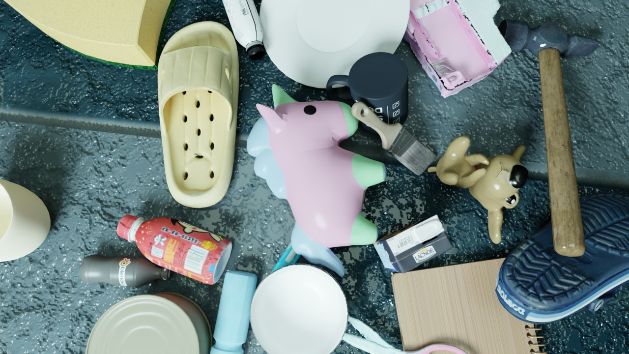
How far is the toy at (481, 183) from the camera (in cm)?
55.4
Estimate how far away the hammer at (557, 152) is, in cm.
54.6
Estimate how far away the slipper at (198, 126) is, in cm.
58.6
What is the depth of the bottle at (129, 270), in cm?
56.9
